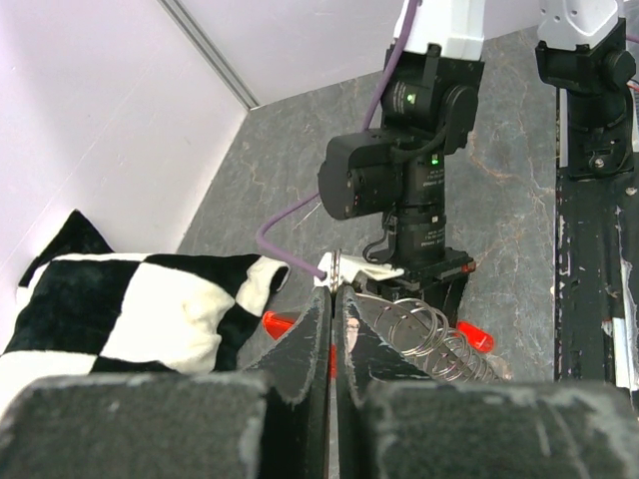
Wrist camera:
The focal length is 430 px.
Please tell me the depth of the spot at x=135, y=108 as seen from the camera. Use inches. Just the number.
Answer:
35
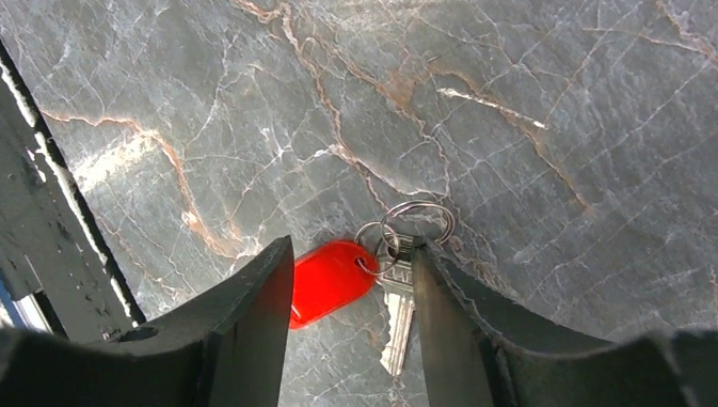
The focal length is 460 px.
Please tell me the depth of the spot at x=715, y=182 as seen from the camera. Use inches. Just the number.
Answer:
5
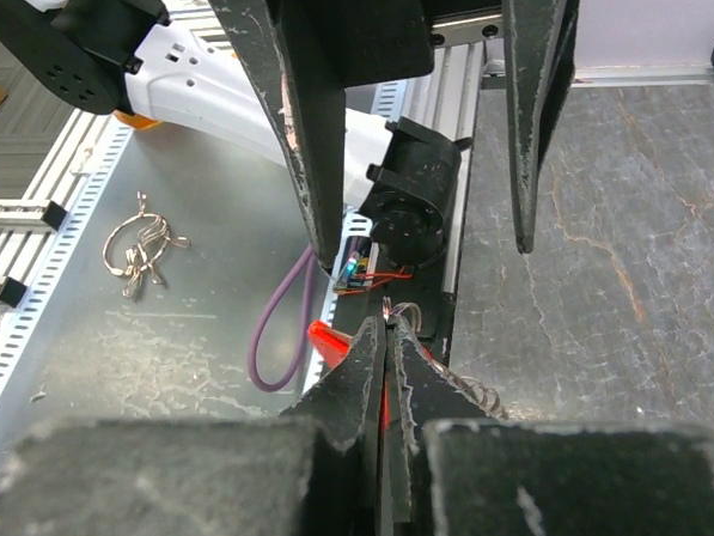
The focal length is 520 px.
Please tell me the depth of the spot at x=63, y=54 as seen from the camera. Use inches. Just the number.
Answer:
14
